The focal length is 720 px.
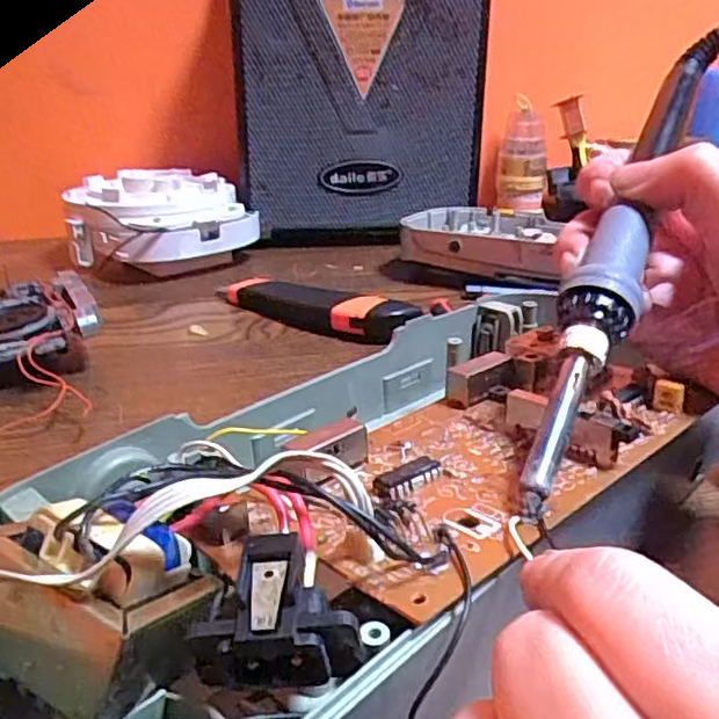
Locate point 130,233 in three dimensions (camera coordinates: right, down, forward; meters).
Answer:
(-0.167, -0.091, 0.523)

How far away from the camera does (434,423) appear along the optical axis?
225 millimetres

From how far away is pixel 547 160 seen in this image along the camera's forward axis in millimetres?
715

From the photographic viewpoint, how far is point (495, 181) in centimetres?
71.7

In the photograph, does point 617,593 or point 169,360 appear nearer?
point 617,593

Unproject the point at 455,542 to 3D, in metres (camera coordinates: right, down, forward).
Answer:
(0.022, 0.042, 0.167)

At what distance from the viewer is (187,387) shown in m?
0.376

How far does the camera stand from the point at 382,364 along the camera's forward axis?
30.0 centimetres

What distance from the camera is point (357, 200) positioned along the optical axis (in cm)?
63.3

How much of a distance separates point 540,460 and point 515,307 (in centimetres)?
16.5

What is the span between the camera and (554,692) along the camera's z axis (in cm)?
10.0

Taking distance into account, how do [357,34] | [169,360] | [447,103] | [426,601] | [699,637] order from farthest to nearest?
[447,103], [357,34], [169,360], [426,601], [699,637]

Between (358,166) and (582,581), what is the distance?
54.1 cm

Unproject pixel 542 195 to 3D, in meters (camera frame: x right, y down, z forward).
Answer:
(0.184, -0.166, 0.726)

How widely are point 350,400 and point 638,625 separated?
0.652ft

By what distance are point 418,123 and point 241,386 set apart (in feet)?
1.225

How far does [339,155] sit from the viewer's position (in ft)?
2.016

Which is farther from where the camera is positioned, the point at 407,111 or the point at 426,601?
the point at 407,111

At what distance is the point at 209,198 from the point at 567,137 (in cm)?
36.0

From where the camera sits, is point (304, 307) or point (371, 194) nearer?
point (304, 307)

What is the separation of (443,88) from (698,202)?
0.465 metres

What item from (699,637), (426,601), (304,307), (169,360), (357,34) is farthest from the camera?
(357,34)

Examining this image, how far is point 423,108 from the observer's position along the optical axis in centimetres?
63.8
